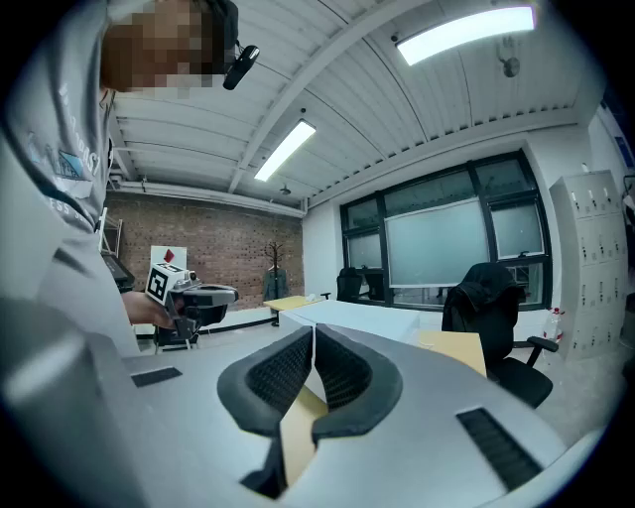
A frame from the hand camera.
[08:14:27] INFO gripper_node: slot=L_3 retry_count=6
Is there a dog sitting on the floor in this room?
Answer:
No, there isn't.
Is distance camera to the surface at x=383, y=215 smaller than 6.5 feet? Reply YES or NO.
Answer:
NO
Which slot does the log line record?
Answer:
Slot L_3
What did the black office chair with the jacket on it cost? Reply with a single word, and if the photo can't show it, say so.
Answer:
Unknown
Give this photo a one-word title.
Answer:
Workspace
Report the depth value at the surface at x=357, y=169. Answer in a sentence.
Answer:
It's roughly 8.4 feet from the lens.
